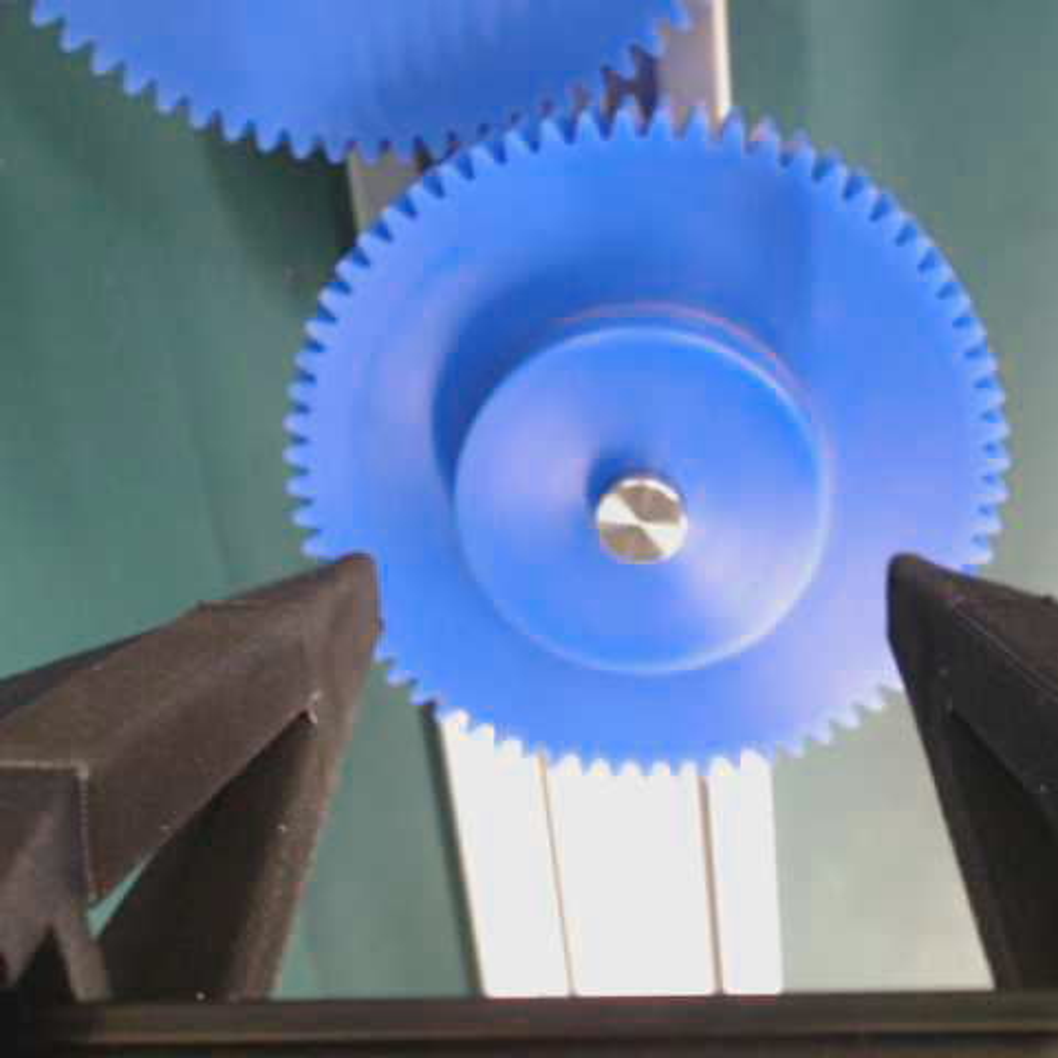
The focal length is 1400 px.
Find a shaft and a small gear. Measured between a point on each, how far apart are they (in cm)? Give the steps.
Shaft: at (644, 521), depth ≈ 18.4 cm
Small gear: at (649, 437), depth ≈ 18.4 cm
Gap in the image plane ≈ 1.1 cm
Depth gap = 18.4 − 18.4 = 0.0 cm
Distance = √(gap in the image plane² + depth gap²) = √(1.1² + 0.0²) = 1.1 cm
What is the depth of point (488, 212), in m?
0.18
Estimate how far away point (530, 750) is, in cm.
21.4
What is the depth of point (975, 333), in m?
0.19
